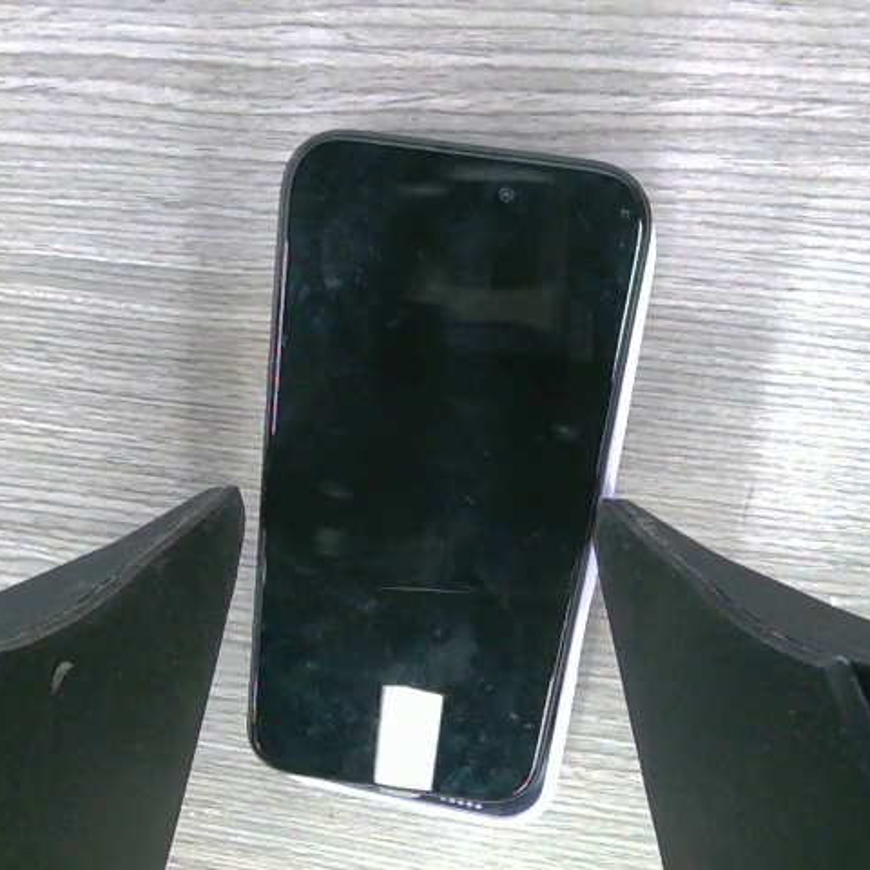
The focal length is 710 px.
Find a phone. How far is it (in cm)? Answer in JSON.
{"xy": [459, 309], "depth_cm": 14.2}
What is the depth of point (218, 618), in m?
0.138
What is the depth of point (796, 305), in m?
0.150
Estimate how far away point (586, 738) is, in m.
0.178
